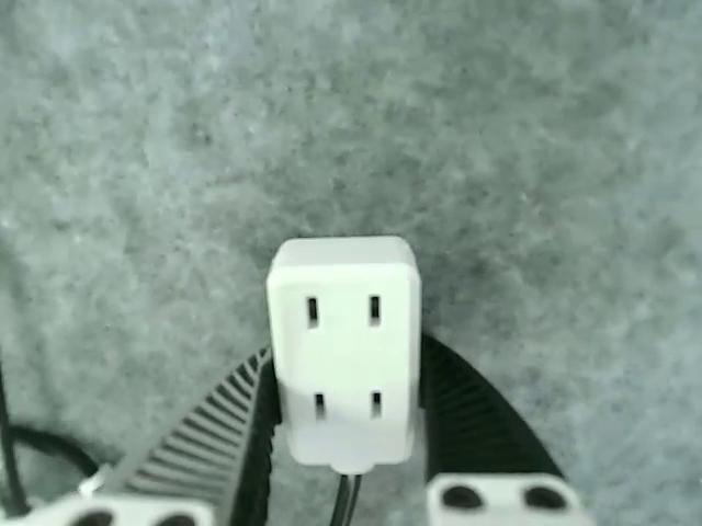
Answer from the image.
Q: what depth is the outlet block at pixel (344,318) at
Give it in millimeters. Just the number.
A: 88
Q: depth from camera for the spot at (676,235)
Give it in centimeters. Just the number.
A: 10.3
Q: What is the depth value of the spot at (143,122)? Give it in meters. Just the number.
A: 0.096
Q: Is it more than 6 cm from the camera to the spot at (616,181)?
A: Yes
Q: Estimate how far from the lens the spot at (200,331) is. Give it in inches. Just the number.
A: 4.4
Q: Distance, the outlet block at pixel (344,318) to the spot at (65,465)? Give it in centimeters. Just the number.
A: 9.0
